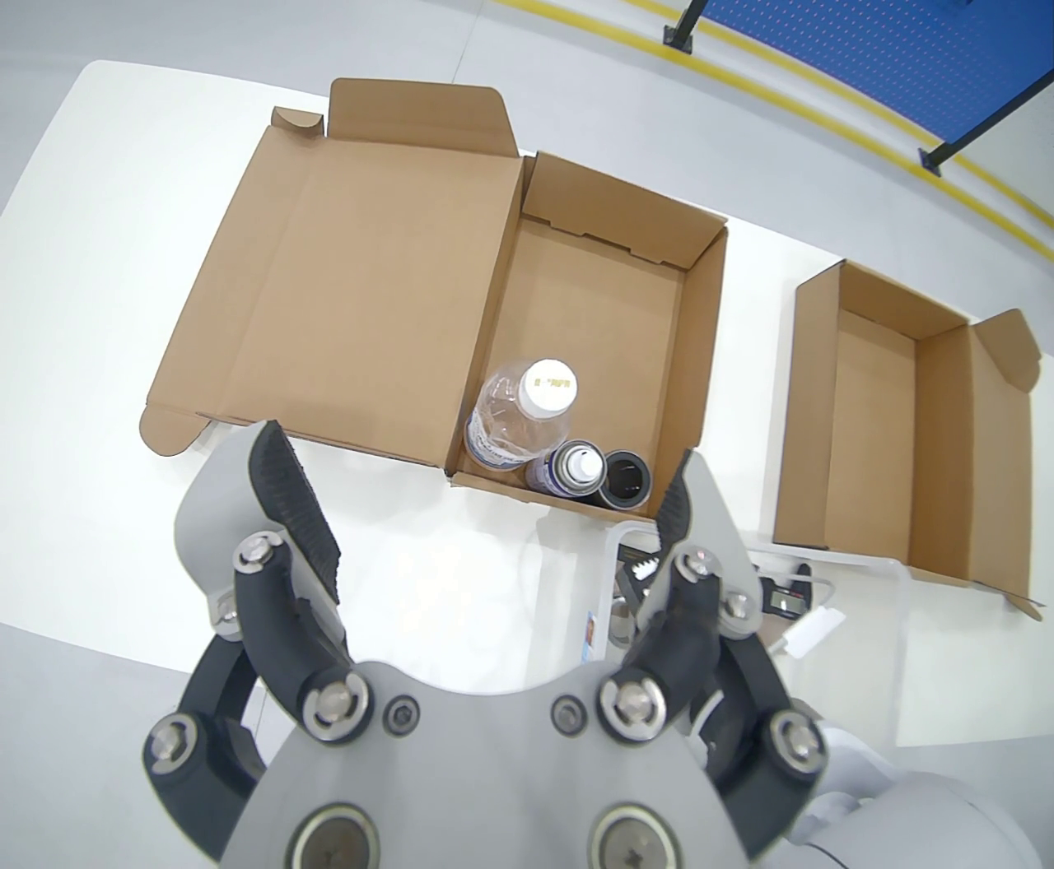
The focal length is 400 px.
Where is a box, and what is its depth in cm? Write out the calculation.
Position in the image: (389, 254)
Opposite edges: (207, 254), (715, 328)
Size in the image = sqrt((715 - 207)^2 + (328 - 254)^2) = 513 px
True size: about 49.5 cm
Depth = focal length * true size / size in the image = 400 * 49.5 / 513 = 38.6 cm
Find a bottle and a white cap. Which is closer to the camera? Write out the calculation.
Bottle: pixel (536, 429), depth: about 25.2 cm
White cap: pixel (547, 384), depth: about 21.2 cm
Comparison: 21.2 < 25.2
Answer: white cap
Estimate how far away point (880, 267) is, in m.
1.59
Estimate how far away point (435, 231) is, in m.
0.36
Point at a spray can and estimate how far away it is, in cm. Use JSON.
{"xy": [572, 471], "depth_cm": 30.0}
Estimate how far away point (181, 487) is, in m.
0.35
